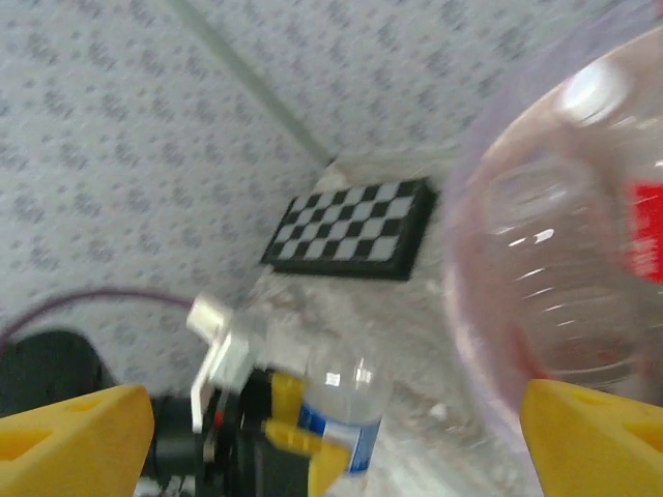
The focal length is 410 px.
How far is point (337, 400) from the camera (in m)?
0.28
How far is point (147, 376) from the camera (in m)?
0.83
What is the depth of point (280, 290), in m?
0.83
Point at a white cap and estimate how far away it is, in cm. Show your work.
Location: (599, 88)
Edge pixels: (573, 75), (610, 112)
Size in the image = √((610 − 573)² + (112 − 75)²) = 52 px
True size ≈ 3.0 cm
Depth = focal length × true size / size in the image = 410 × 3.0 / 52 = 23.7 cm
